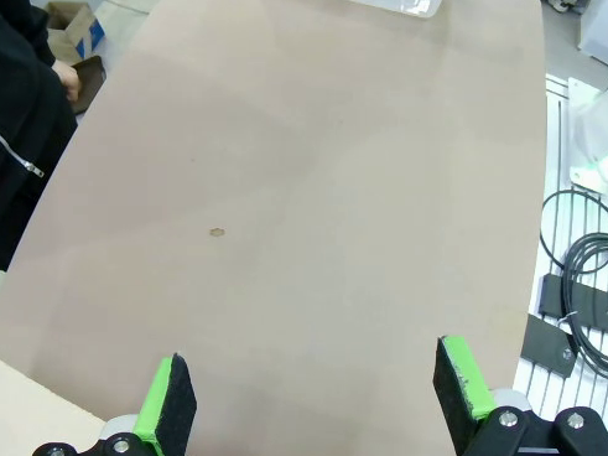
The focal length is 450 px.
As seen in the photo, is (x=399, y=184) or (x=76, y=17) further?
(x=76, y=17)

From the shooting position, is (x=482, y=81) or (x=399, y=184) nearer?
(x=399, y=184)

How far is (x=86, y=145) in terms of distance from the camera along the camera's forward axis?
0.528 metres

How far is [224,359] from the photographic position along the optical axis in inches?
17.26

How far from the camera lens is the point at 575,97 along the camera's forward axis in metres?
0.712

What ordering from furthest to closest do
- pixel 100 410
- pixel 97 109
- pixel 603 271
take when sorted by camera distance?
pixel 603 271 → pixel 97 109 → pixel 100 410

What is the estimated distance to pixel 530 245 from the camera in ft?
1.570

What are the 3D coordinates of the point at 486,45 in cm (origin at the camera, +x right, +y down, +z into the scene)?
(26.9, -26.6, 58.4)

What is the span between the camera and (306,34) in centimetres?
58.6

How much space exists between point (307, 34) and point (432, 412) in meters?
0.502

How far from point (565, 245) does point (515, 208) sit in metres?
0.216

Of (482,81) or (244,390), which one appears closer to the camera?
(244,390)

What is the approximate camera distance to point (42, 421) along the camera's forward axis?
1.004 feet

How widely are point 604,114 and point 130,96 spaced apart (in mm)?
734

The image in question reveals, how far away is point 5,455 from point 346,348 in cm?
34.7

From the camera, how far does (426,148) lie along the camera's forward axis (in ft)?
1.710

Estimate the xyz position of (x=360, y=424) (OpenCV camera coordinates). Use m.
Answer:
(0.058, 0.195, 0.416)

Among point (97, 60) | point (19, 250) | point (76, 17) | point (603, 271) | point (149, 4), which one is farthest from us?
point (149, 4)

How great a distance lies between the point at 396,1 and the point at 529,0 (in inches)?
10.32

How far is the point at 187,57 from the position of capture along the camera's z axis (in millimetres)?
574

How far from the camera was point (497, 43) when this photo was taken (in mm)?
586

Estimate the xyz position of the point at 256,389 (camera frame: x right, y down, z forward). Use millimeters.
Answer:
(-46, 162, 428)

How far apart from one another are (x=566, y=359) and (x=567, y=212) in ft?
0.787
